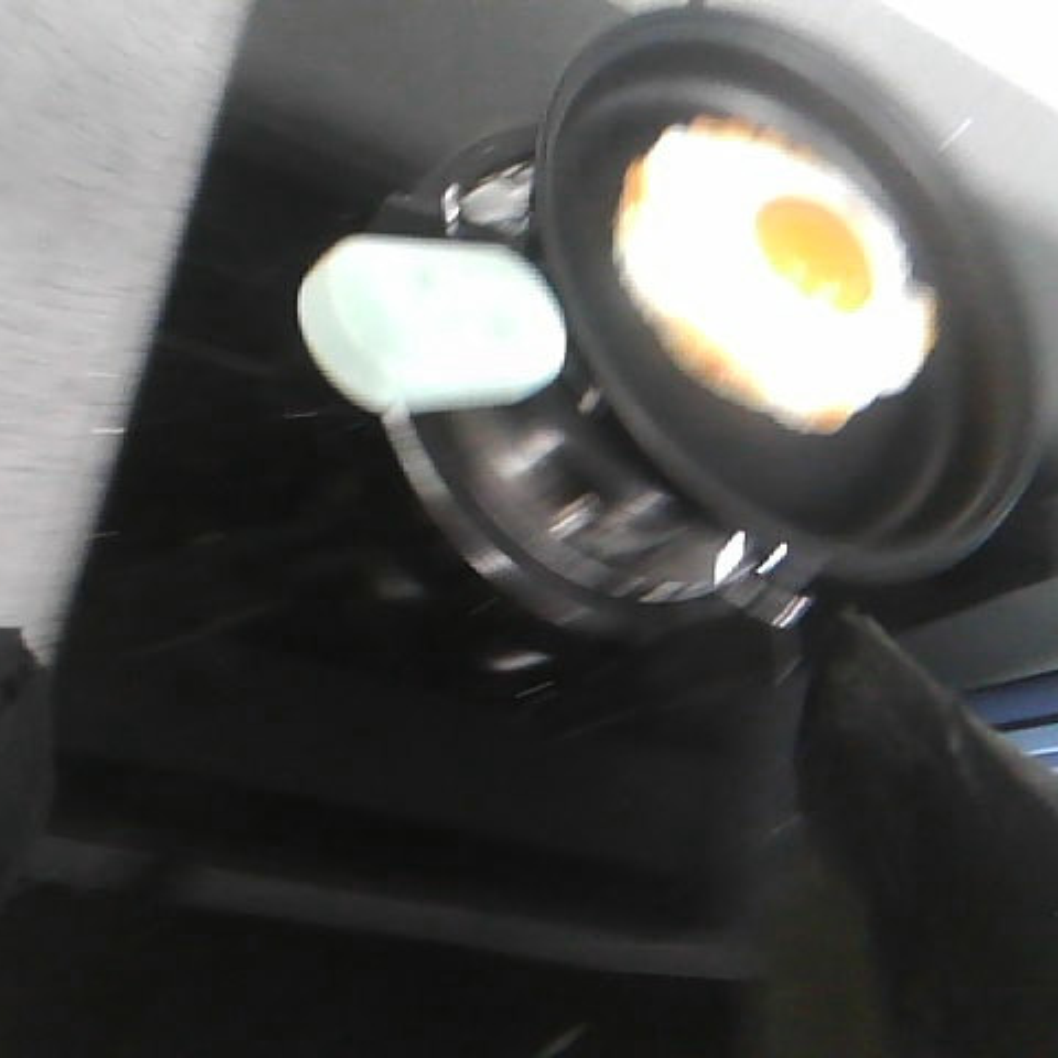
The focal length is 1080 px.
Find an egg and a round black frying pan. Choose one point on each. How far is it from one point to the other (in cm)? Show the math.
Egg: pixel (763, 270), depth ≈ 30.3 cm
Round black frying pan: pixel (891, 497), depth ≈ 30.2 cm
Offset across the image ≈ 7.2 cm
Depth offset = 30.3 − 30.2 = 0.1 cm
Total distance = √(offset across the image² + depth offset²) = √(7.2² + 0.1²) = 7.2 cm
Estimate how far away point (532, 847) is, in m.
0.292
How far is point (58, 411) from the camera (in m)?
0.274
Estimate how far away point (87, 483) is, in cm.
27.1
